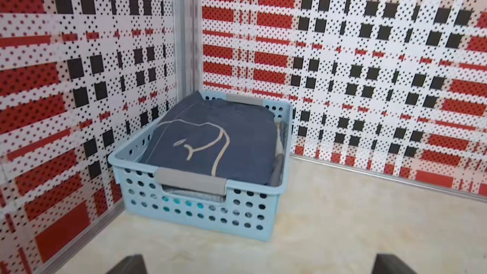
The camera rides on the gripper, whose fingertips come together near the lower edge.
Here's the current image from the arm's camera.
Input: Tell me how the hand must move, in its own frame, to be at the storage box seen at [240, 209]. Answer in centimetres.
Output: 2.0 to the left; 12.1 down; 15.5 forward
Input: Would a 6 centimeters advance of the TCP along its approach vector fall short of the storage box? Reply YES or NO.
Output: YES
